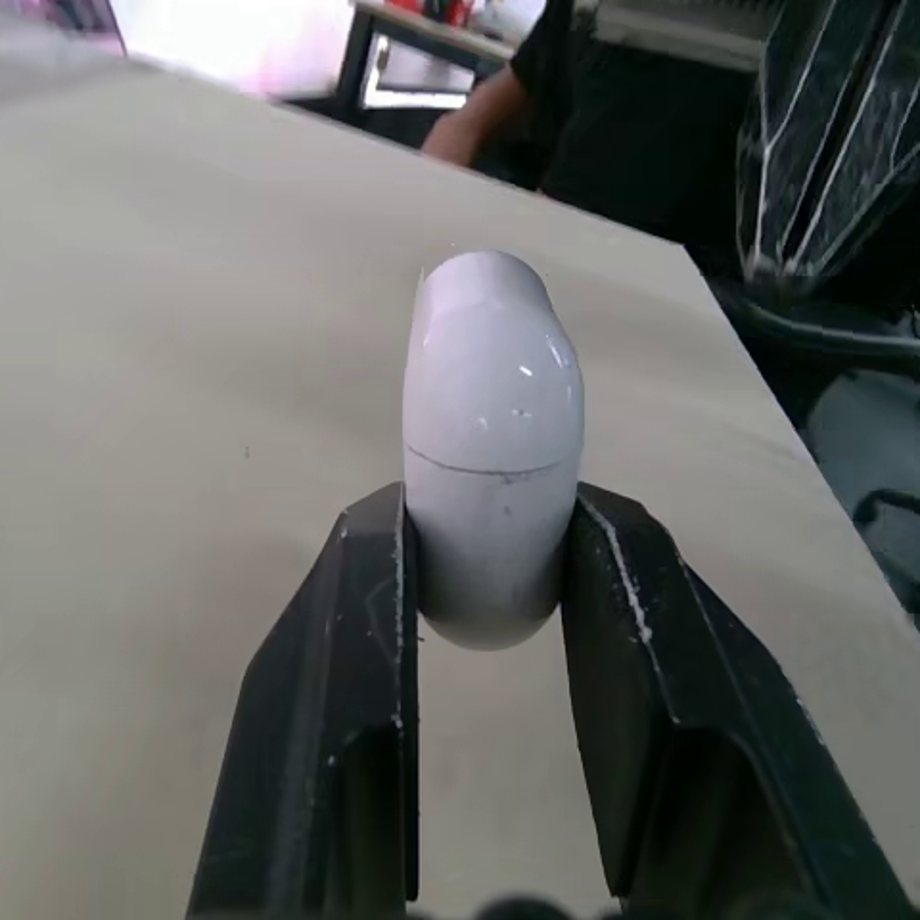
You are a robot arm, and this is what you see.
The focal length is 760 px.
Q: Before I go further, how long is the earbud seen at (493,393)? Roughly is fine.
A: Approx. 5cm.
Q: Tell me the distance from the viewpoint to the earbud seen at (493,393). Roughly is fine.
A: Approx. 7cm.
